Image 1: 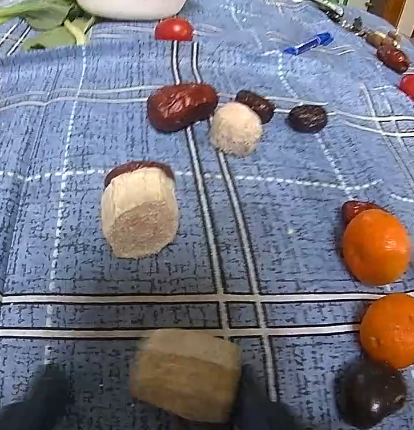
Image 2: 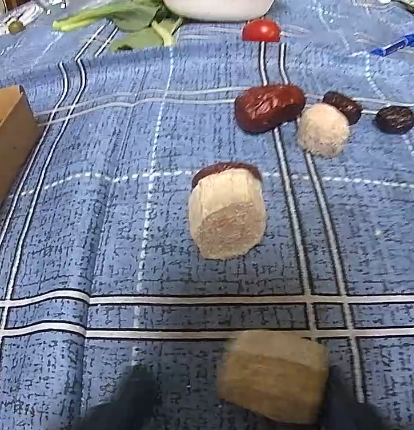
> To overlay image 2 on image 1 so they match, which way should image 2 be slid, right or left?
Left.
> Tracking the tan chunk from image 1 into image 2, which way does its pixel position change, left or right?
Right.
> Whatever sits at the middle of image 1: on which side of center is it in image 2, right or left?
Right.
